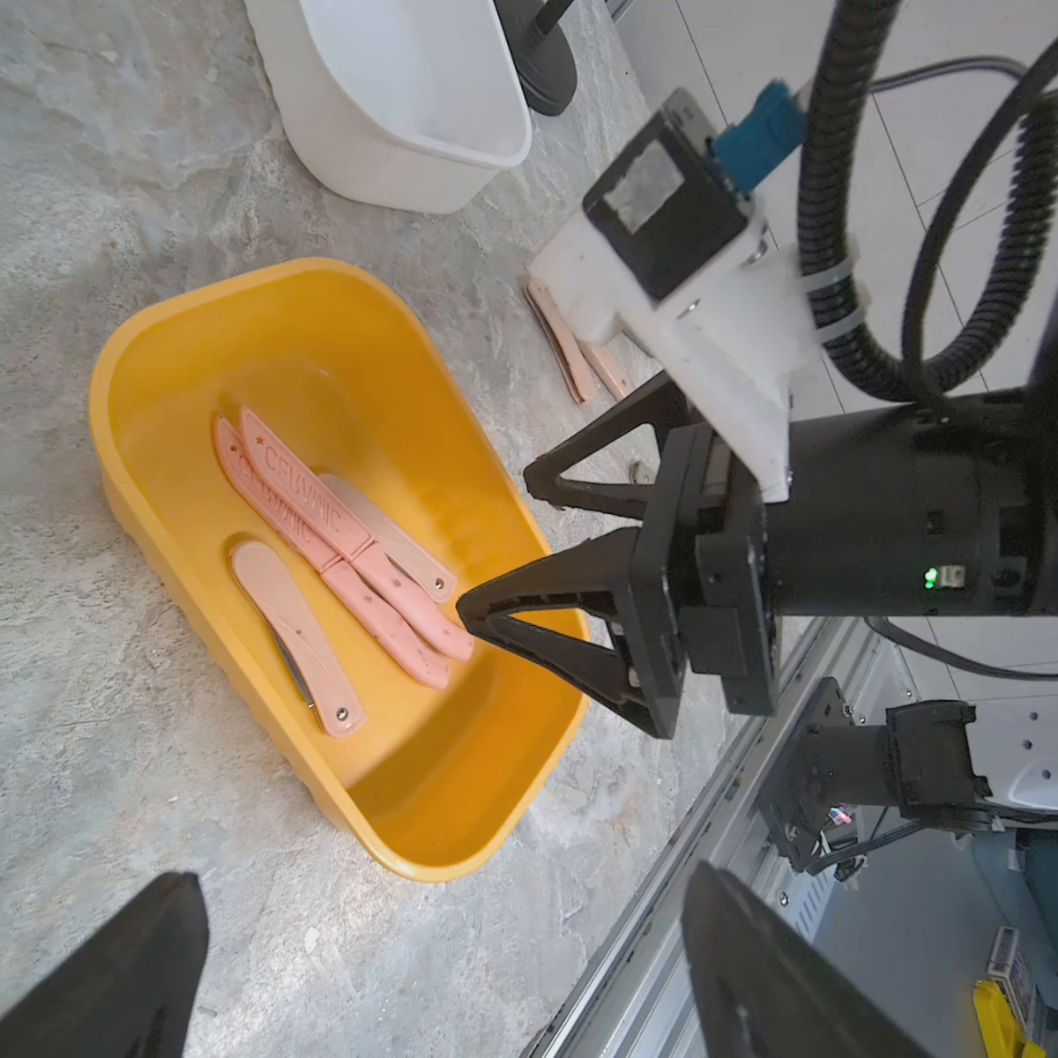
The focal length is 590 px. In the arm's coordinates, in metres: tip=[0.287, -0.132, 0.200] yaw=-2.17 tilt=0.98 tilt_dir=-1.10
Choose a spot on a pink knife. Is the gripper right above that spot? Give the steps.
Pink knife: at (305, 494)
Going straight down, the gripper lands at: (178, 824)
Gap right in the image ≈ 0.033 m
Gap up in the image ≈ 0.138 m
Image right, in the arm's axes = (cos(yaw), sin(yaw)) = (cos(-2.17), sin(-2.17)) = (-0.564, -0.826)
Image up, in the arm's axes = (-sin(yaw), cos(yaw)) = (0.826, -0.564)
Move = gap right · image right + gap up · image up = 0.033 · (-0.564, -0.826) + 0.138 · (0.826, -0.564) = (0.095, -0.105) m
Goal = tip + move = (0.287, -0.132) + (0.095, -0.105) = (0.382, -0.237) m
Distance to move = √(0.095² + (-0.105)²) = 0.142 m
Lined up (within 0.02 m)? 0.142 ≥ 0.02, so no
